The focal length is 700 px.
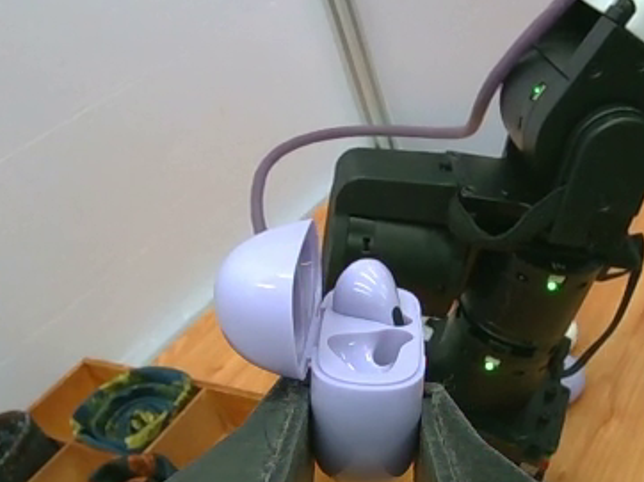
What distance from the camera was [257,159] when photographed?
34.10 inches

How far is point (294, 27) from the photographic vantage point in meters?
0.903

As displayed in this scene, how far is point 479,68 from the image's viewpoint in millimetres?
889

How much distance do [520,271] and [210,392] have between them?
1.122 feet

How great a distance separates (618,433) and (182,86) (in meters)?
0.565

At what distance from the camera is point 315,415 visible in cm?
11.8

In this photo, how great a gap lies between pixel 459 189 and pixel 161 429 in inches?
13.84

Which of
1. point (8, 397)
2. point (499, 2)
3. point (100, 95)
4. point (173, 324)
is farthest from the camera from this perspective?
point (499, 2)

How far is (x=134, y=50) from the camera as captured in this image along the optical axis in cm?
73.3

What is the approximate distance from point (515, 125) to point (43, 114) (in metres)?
0.506

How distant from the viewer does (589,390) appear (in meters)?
0.487

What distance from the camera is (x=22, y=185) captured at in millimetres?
652

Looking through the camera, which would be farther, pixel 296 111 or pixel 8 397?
pixel 296 111

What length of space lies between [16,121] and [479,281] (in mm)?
493

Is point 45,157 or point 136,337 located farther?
point 136,337

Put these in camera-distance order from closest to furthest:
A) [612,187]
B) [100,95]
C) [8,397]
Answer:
[612,187]
[8,397]
[100,95]

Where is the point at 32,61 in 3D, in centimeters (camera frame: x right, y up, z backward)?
(-25.8, 16.0, -65.6)

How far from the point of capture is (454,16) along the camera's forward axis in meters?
0.869

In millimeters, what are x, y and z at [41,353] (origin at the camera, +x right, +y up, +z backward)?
(-266, -108, -670)

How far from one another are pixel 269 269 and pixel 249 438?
3.0cm

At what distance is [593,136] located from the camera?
0.247m

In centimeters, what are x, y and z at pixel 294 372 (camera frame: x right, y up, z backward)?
(-0.5, -2.3, -11.9)

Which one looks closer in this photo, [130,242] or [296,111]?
[130,242]
